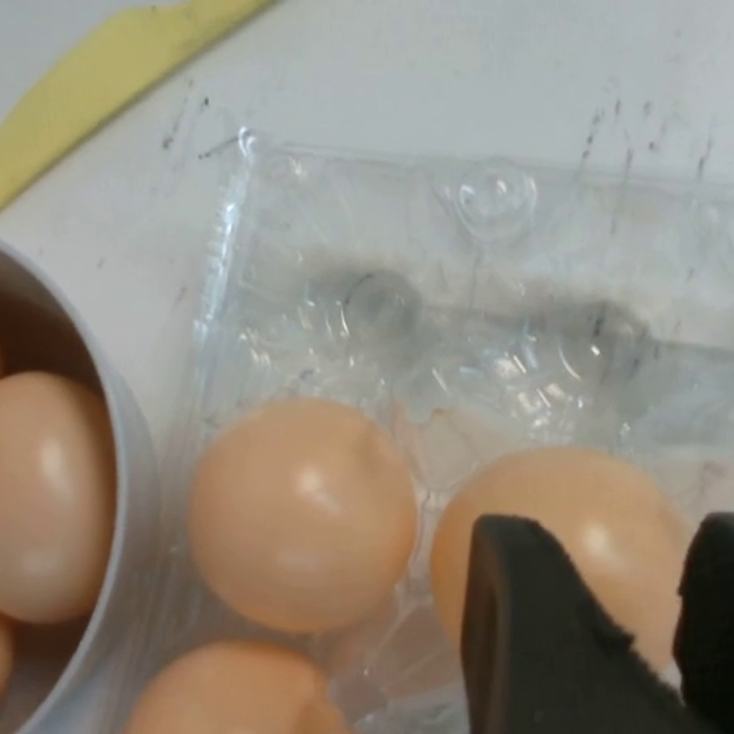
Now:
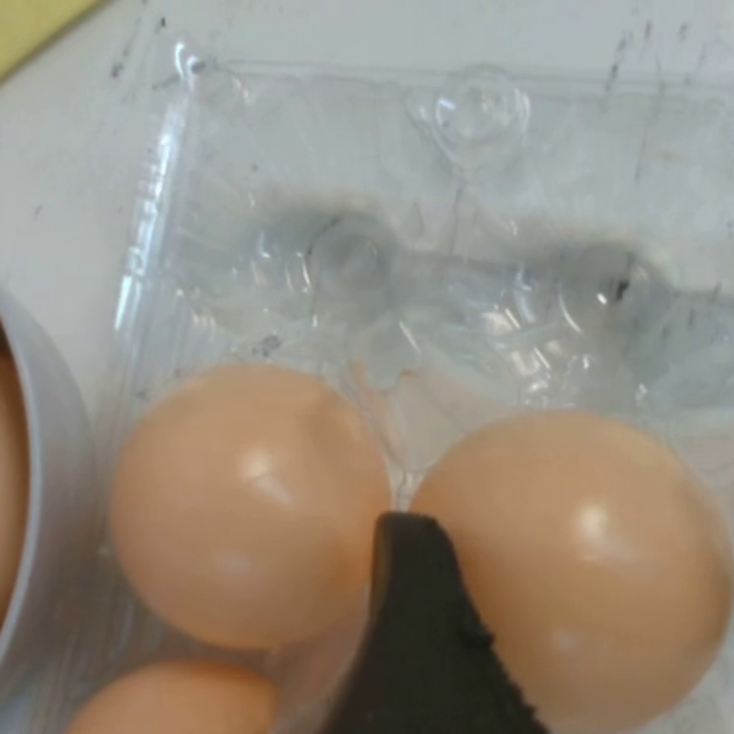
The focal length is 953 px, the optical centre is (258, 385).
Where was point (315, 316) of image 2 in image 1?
[351, 357]
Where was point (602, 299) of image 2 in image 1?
[595, 350]
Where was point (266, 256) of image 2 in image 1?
[311, 305]
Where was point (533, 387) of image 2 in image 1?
[536, 423]
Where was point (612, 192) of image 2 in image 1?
[604, 262]
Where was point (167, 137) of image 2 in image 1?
[232, 205]
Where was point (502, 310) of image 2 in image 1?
[511, 357]
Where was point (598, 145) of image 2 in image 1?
[593, 222]
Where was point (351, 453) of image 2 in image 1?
[383, 474]
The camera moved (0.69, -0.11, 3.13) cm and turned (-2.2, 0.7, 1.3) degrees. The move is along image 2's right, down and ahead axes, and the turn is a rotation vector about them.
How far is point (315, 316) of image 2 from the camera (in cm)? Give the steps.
Same point in image 1: (351, 357)
Lens distortion: small
With the camera's turn undone = (351, 357) rotated by (2.2, -0.7, -1.3) degrees = (338, 318)
Shift in x = 338 - 315 = 23 px
Pixels from centre = 338 - 258 = 80 px
Depth = (focal length × move right - pixels from centre × move ahead) / shift = (953 × 0.69 - 80 × 3.13) / 23 = (657.57 - 250.4) / 23 = 407.17 / 23 = 17.7 cm
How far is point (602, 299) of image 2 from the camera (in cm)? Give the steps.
Same point in image 1: (595, 350)
Lens distortion: small
With the camera's turn undone = (595, 350) rotated by (2.2, -0.7, -1.3) degrees = (581, 306)
Shift in x = 581 - 602 = -21 px
Pixels from centre = 581 - 258 = 323 px
Depth = (focal length × move right - pixels from centre × move ahead) / shift = (953 × 0.69 - 323 × 3.13) / (-21) = (657.57 - 1010.99) / (-21) = -353.42 / (-21) = 16.8 cm
